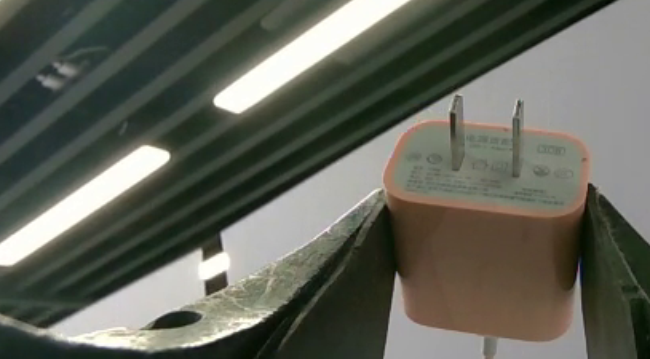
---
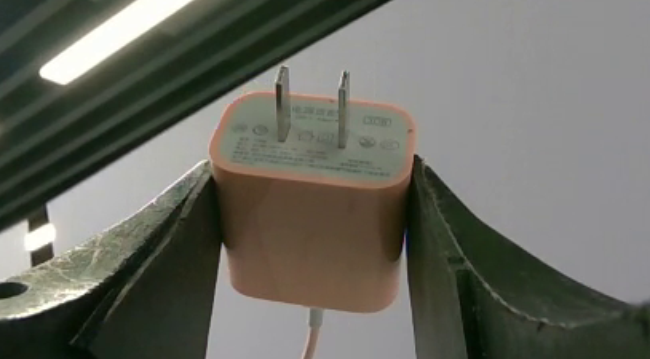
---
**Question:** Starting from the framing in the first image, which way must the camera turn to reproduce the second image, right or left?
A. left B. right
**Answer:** B

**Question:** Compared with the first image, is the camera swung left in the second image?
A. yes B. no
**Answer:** B

